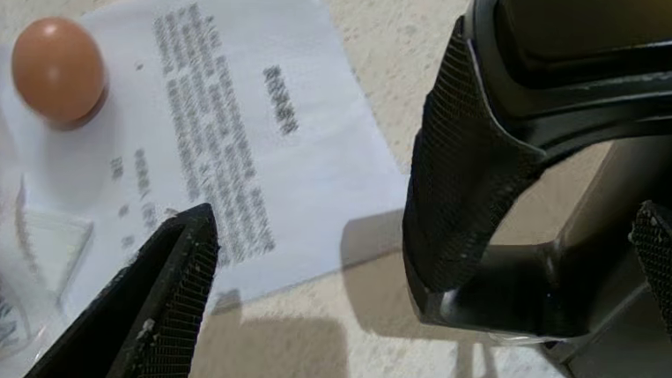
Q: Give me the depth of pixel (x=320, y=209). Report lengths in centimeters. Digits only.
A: 28.5
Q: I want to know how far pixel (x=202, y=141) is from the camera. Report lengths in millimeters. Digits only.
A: 316
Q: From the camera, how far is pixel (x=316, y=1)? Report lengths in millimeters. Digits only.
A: 358
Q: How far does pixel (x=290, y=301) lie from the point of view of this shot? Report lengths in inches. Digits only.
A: 10.4
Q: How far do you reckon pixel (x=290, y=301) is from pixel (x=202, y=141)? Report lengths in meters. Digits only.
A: 0.105
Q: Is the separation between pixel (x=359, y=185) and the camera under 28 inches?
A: yep
